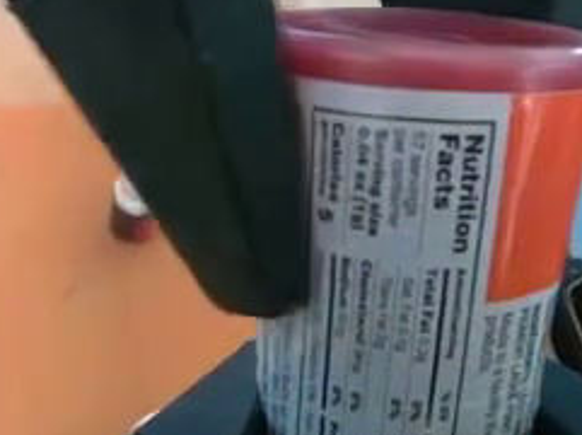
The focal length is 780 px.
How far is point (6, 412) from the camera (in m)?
0.281
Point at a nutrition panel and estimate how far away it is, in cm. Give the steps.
Location: (433, 281)
Opposite edges: (261, 347), (529, 355)
Span in pixels = √((529 - 261)² + (355 - 347)²) = 268 px
Physical span ≈ 2.7 cm
Depth = focal length × physical span / span in pixels = 780 × 2.7 / 268 = 7.9 cm
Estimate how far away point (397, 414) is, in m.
0.077
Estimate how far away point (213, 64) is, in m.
0.065
